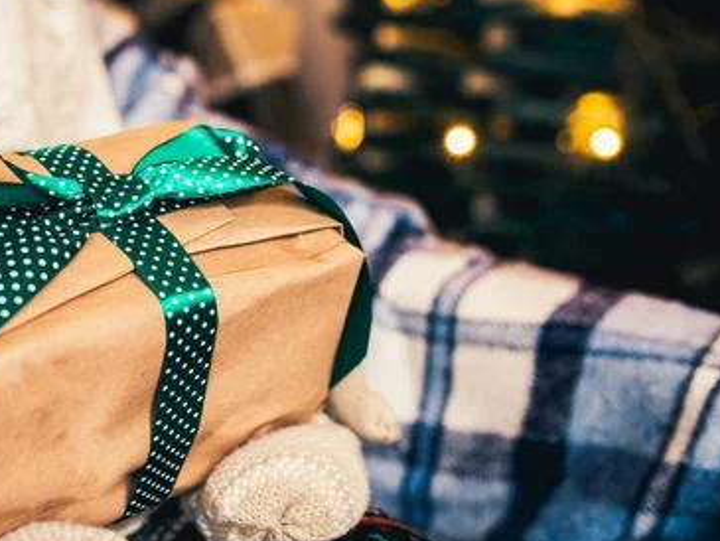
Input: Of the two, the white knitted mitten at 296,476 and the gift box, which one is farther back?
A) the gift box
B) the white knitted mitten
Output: B)
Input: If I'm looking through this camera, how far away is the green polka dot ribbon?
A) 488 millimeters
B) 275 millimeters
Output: A)
